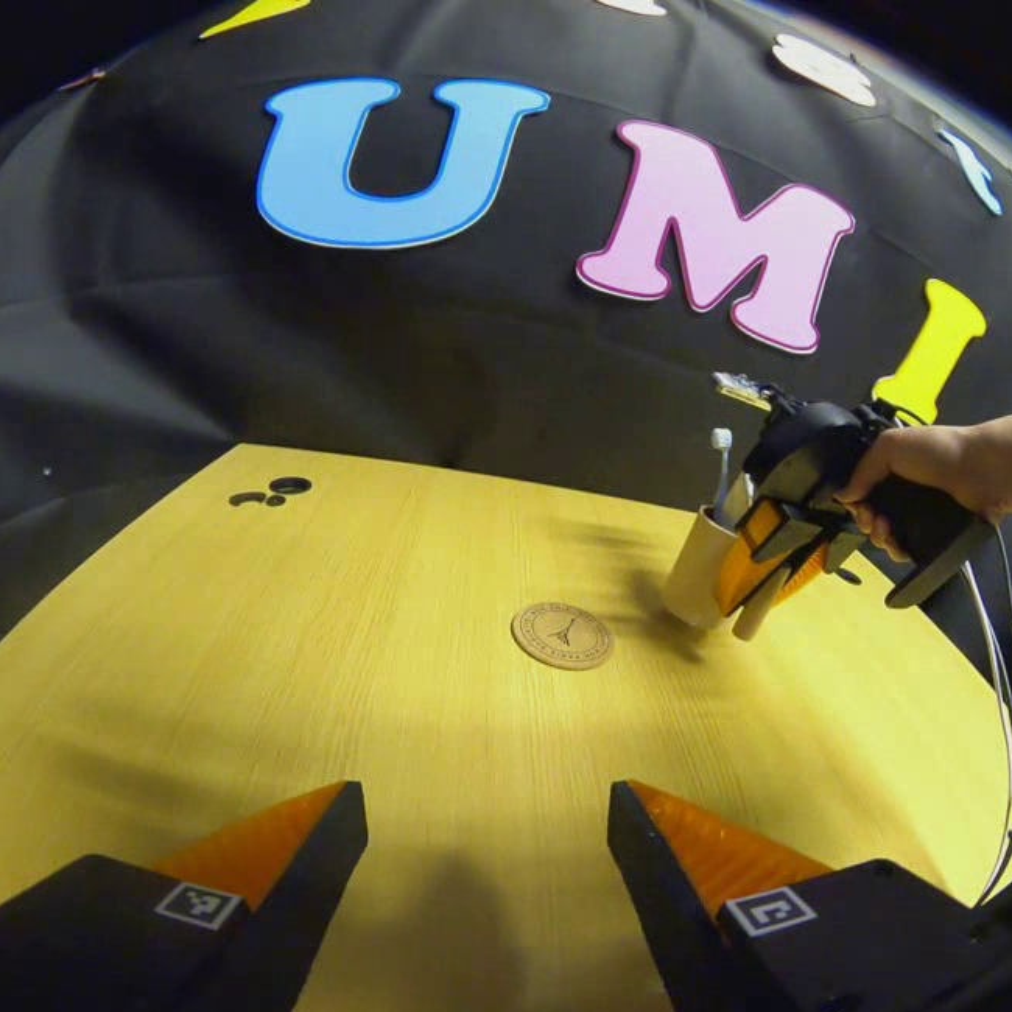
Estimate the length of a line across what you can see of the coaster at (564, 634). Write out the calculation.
True span: about 8.8 cm
Opposite edges: (515, 616), (609, 656)
Apparent span = sqrt((609 - 515)^2 + (656 - 616)^2) = 102 px
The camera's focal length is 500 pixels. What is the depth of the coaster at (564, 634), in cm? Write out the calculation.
Distance = focal length * true span / apparent span = 500 * 8.8 / 102 = 43.1 cm
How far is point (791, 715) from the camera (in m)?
0.361
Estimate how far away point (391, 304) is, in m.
0.497
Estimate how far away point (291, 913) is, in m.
0.079
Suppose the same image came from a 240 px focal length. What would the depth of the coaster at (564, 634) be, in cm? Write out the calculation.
Distance = focal length * true span / apparent span = 240 * 8.8 / 102 = 20.7 cm
